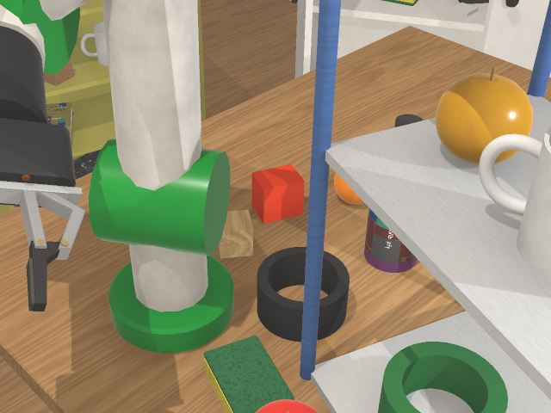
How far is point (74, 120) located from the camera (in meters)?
1.980

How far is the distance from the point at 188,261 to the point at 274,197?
21.6cm

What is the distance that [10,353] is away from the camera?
77.1 centimetres

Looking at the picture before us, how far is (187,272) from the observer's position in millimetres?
749

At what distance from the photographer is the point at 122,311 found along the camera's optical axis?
2.532ft

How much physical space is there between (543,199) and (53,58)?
0.396m

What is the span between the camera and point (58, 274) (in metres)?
0.866

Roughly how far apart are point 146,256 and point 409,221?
0.310 metres

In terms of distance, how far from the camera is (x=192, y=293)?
76.9 centimetres

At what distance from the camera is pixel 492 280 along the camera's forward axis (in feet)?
1.533

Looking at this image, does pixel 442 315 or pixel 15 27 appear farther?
pixel 442 315

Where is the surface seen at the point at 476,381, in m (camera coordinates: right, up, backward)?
(0.185, -0.161, -0.691)

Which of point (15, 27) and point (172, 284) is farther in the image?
point (172, 284)

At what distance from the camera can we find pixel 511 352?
1.403 feet

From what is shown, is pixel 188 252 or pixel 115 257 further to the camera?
pixel 115 257

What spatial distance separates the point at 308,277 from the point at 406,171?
0.502ft

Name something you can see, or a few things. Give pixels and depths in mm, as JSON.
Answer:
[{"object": "mug", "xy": [536, 203], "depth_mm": 460}]

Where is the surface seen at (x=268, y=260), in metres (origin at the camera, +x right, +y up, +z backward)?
(-0.008, -0.059, -0.819)
